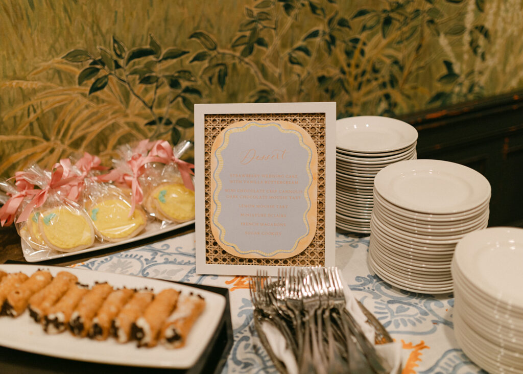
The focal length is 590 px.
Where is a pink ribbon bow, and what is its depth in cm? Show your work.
Location: (45, 191)
Endpoints: (16, 221), (64, 169)
Apparent span = √((64 − 16)² + (221 − 169)²) = 71 px
True span ≈ 11.5 cm
Depth = focal length × true span / apparent span = 590 × 11.5 / 71 = 95.6 cm
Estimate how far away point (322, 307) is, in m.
0.77
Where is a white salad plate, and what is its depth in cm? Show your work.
Location: (432, 187)
Endpoints: (375, 181), (490, 191)
Apparent span = √((490 − 375)² + (191 − 181)²) = 115 px
True span ≈ 16.9 cm
Depth = focal length × true span / apparent span = 590 × 16.9 / 115 = 86.7 cm
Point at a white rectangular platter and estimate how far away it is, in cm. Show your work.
Location: (56, 254)
Endpoints: (23, 257), (193, 223)
Apparent span = √((193 − 23)² + (257 − 223)²) = 173 px
True span ≈ 28.0 cm
Depth = focal length × true span / apparent span = 590 × 28.0 / 173 = 95.5 cm
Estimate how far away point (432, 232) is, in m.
0.80
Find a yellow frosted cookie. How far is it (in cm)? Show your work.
Location: (116, 219)
Endpoints: (88, 212), (145, 226)
Apparent span = √((145 − 88)² + (226 − 212)²) = 59 px
True span ≈ 9.7 cm
Depth = focal length × true span / apparent span = 590 × 9.7 / 59 = 97.0 cm
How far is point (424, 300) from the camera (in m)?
0.85
